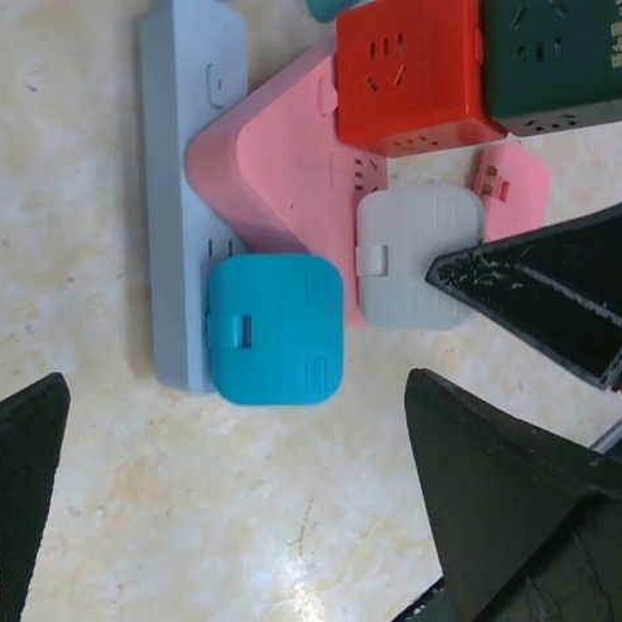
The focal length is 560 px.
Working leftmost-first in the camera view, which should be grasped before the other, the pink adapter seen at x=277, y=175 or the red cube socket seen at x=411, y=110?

the pink adapter

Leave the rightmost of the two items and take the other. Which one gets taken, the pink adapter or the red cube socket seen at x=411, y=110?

the pink adapter

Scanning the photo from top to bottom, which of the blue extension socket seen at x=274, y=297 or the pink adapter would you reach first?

the pink adapter

